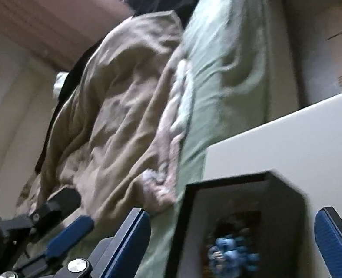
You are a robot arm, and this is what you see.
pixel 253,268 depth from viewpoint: 190 mm.
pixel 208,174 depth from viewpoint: 345 mm.
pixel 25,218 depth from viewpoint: 164 mm.
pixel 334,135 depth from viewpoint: 215 mm.
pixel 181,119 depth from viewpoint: 471 mm.
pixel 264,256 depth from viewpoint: 161 mm.
